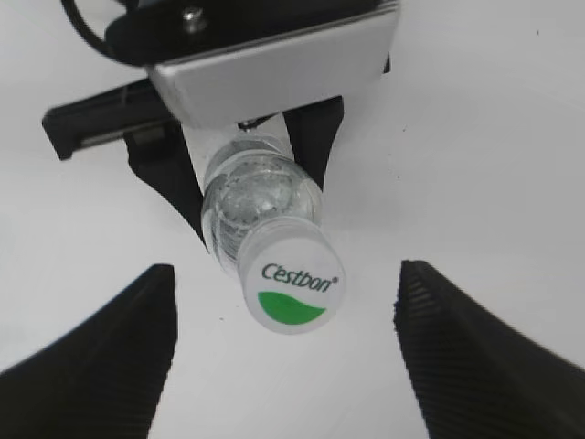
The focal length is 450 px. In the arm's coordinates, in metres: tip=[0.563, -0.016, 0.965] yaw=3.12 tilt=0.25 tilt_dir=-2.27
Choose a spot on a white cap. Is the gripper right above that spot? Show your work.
White cap: pixel (291, 273)
Going straight down, the gripper lands at: (283, 280)
Error right in the picture ≈ 0.002 m
Error up in the picture ≈ 0.002 m
Picture right, in the arm's axes = (cos(yaw), sin(yaw)) = (cos(3.12), sin(3.12)) = (-1.000, 0.022)
Picture up, in the arm's axes = (-sin(yaw), cos(yaw)) = (-0.022, -1.000)
Move = error right × picture right + error up × picture up = 0.002 × (-1.000, 0.022) + 0.002 × (-0.022, -1.000) = (-0.002, -0.002) m
New position = tip + move = (0.563, -0.016) + (-0.002, -0.002) = (0.561, -0.018) m
Length of the move = √((-0.002)² + (-0.002)²) = 0.003 m
Lined up (within 0.02 m)? 0.003 < 0.02, so yes
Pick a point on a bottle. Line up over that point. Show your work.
Bottle: pixel (285, 292)
Going straight down, the gripper lands at: (283, 280)
Error right in the picture ≈ 0.000 m
Error up in the picture ≈ -0.004 m
Picture right, in the arm's axes = (cos(yaw), sin(yaw)) = (cos(3.12), sin(3.12)) = (-1.000, 0.022)
Picture up, in the arm's axes = (-sin(yaw), cos(yaw)) = (-0.022, -1.000)
Move = error right × picture right + error up × picture up = 0.000 × (-1.000, 0.022) + (-0.004) × (-0.022, -1.000) = (0.000, 0.004) m
New position = tip + move = (0.563, -0.016) + (0.000, 0.004) = (0.563, -0.012) m
Length of the move = √(0.000² + 0.004²) = 0.004 m
Lined up to begin with (within 0.02 m)? 0.004 < 0.02, so yes
